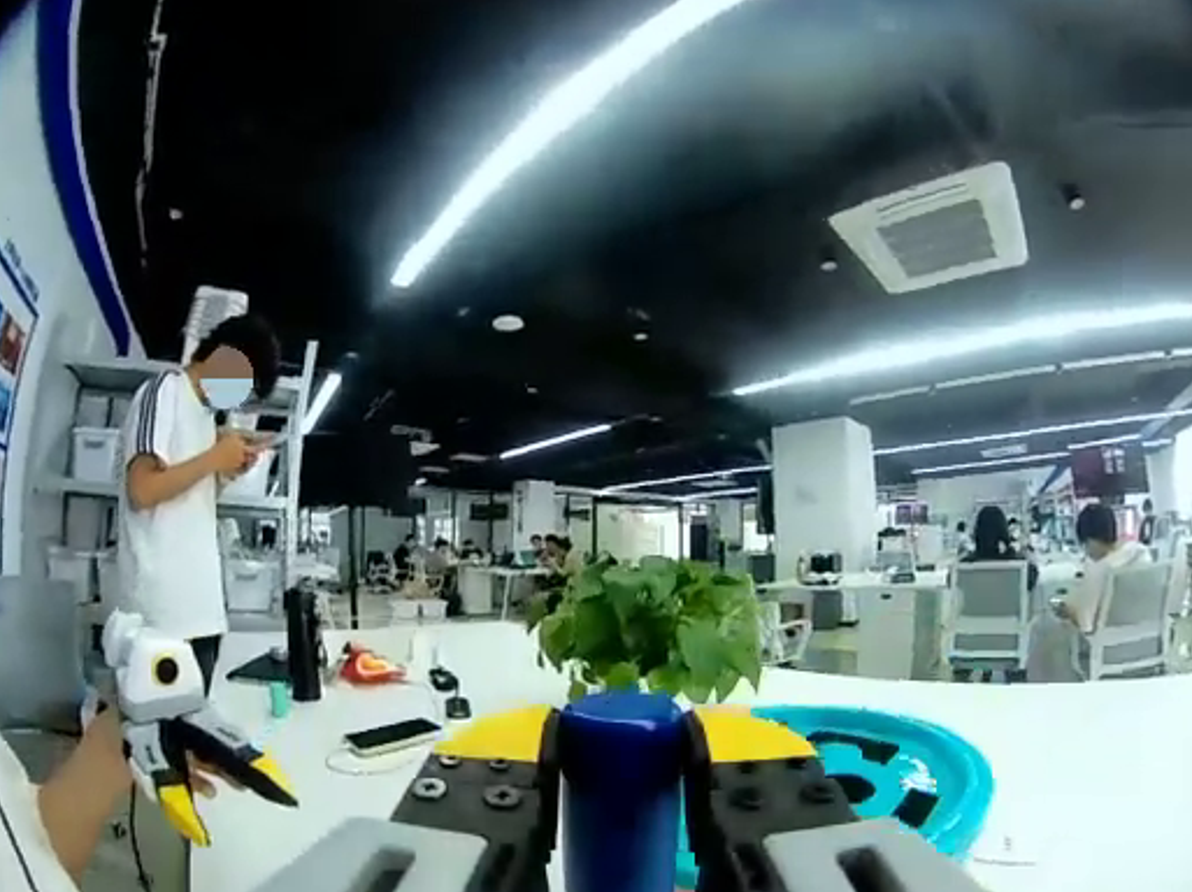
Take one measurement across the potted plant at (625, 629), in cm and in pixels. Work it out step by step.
Real size ≈ 33.2 cm
Edges: (537, 629), (758, 629)
Size in the image = 758 − 537 = 221 px
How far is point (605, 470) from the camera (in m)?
6.104
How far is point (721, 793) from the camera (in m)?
0.074
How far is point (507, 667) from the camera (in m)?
1.187
